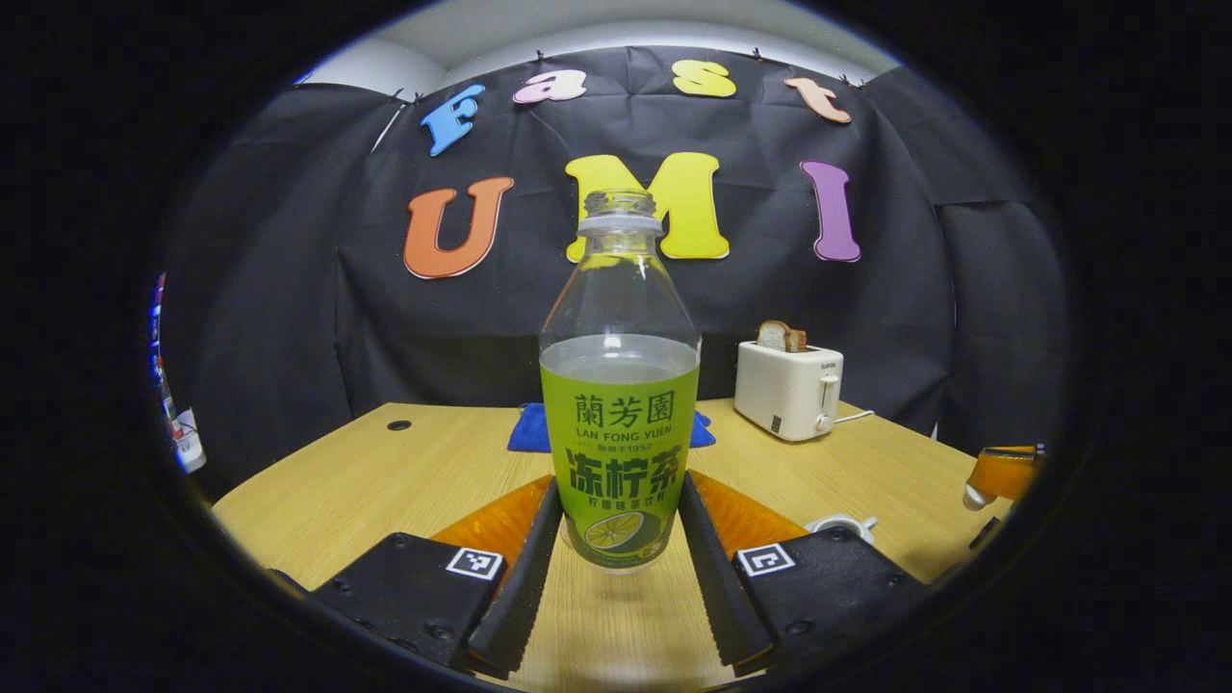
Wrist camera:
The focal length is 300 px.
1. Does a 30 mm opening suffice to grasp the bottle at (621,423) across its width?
no
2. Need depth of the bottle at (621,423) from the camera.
92 mm
